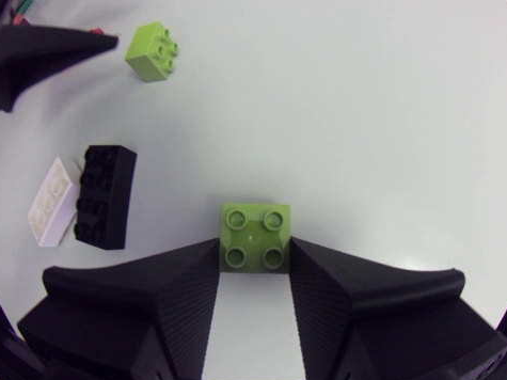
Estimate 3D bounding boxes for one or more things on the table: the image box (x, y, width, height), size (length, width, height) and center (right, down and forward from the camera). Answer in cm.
1. black toy brick: [74, 145, 63, 105], [6.2, 3.2, 2.2], [-9.3, 0.5, 13.4] cm

